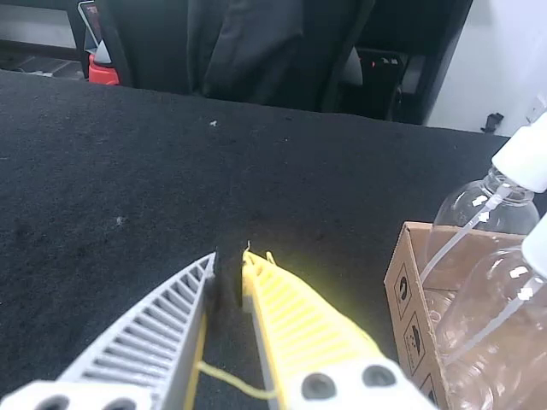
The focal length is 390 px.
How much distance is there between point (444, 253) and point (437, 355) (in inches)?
1.91

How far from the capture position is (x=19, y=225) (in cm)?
27.2

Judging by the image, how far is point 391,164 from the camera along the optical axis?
1.156ft

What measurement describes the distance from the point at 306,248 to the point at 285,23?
0.372m

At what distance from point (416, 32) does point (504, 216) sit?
1.494 m

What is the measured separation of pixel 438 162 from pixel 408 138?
0.139 ft

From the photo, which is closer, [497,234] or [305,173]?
[497,234]

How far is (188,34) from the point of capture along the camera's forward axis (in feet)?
1.837

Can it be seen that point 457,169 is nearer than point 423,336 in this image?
No

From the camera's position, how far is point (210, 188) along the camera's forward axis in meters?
0.313

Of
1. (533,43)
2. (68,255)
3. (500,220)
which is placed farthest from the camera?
(533,43)

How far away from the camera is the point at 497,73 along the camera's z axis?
1.457 m

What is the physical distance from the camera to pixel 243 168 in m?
0.337

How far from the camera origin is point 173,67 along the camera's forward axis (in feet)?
2.090

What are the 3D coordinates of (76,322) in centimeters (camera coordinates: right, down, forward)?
(-10.4, 6.8, 21.7)

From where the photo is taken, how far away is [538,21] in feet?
4.275

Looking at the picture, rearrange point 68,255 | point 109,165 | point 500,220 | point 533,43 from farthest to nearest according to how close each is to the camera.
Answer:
1. point 533,43
2. point 109,165
3. point 68,255
4. point 500,220

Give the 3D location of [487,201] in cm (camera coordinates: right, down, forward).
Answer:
(9.3, 0.0, 16.2)

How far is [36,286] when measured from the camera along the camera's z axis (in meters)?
0.234

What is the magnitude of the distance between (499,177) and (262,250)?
15.2cm

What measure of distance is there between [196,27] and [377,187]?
376mm

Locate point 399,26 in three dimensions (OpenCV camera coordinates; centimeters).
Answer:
(50.0, -63.5, 143.1)

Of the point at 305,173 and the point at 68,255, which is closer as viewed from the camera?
the point at 68,255
